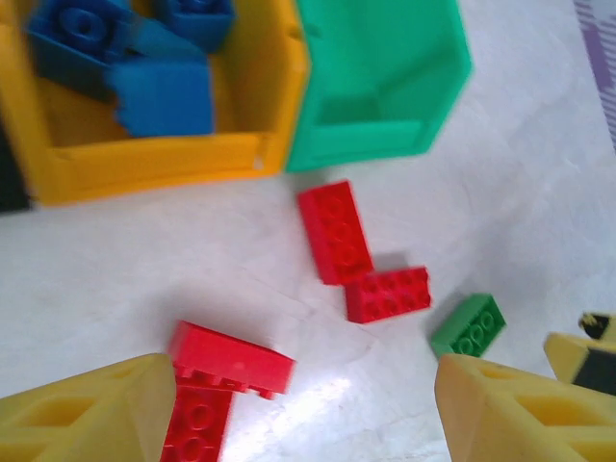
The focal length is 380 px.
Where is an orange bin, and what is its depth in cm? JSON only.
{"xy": [75, 154], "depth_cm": 15.5}
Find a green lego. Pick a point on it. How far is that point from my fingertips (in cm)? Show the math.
Where the fingertips would meet: at (305, 375), depth ≈ 9.3 cm
Green lego: at (475, 322), depth ≈ 30.4 cm
Ahead = object depth - fingertip depth = 30.4 - 9.3 = 21.1 cm
Right of the fingertips ≈ 13.9 cm
Down from the fingertips ≈ 3.8 cm
Distance = sqrt(ahead^2 + right^2 + down^2) = sqrt(21.1^2 + 13.9^2 + 3.8^2) = 25.6 cm
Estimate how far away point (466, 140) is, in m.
0.344
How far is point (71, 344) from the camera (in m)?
0.189
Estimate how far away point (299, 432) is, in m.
0.243
